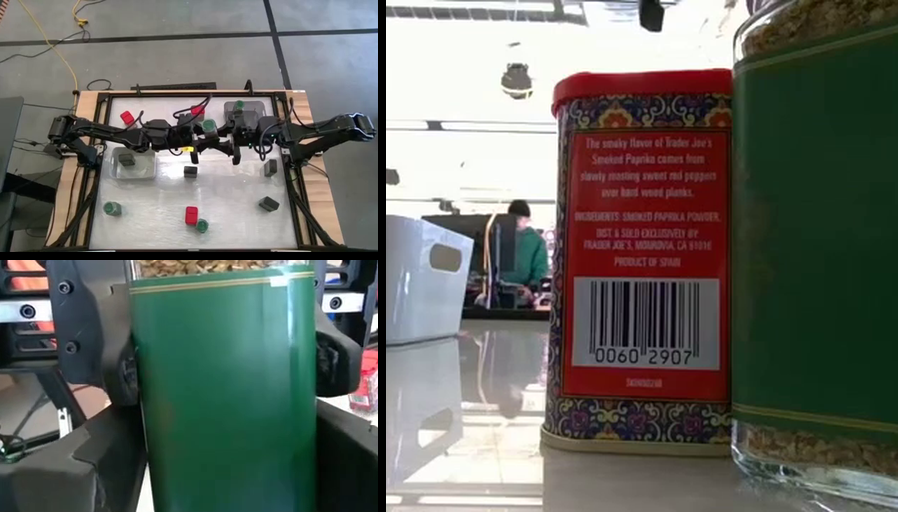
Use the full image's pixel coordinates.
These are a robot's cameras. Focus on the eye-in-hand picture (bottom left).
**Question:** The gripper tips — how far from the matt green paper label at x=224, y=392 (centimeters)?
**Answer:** Approximately 3.9 cm.

